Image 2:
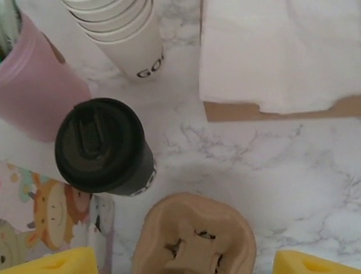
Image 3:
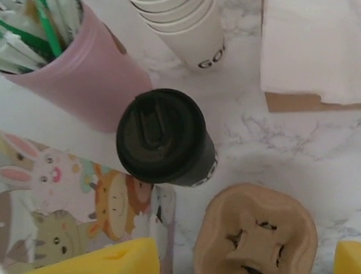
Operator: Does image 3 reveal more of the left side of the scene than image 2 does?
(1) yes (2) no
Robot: (1) yes
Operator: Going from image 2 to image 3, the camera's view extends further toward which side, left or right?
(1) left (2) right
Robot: (1) left
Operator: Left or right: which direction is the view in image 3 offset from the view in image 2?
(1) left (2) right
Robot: (1) left
